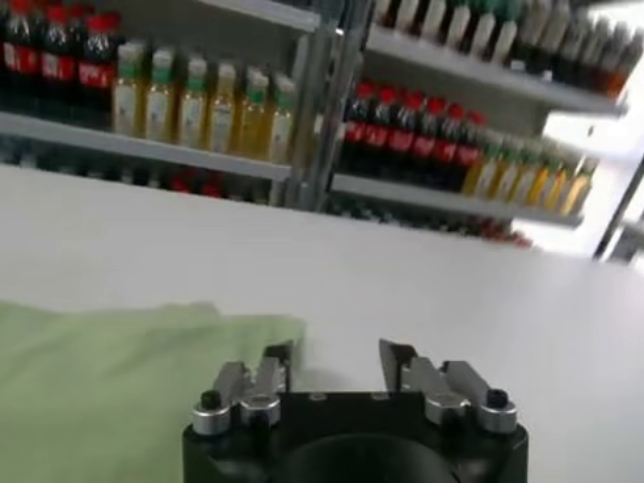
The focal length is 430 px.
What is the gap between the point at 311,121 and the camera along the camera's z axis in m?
1.01

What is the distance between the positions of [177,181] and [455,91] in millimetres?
989

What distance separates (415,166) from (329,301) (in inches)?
35.35

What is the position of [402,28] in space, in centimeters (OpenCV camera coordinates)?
(20.1, -53.5, 109.5)

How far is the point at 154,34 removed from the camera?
1.22 metres

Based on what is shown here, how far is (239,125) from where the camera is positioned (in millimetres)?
1066

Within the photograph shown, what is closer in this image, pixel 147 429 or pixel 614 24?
pixel 147 429

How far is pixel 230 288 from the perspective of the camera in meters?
0.38

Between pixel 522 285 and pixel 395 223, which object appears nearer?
pixel 522 285

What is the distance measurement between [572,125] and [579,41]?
0.64 m

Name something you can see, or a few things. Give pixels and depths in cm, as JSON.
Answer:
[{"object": "green cloth", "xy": [64, 379], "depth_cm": 24.1}]

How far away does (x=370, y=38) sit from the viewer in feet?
3.46

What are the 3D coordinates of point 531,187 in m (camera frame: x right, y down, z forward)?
(0.643, -0.167, 1.336)

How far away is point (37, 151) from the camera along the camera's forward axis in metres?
1.13

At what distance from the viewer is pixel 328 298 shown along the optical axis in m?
0.41

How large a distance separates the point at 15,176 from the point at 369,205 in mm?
1086

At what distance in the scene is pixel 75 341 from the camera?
270mm

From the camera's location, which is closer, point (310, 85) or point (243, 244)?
point (243, 244)
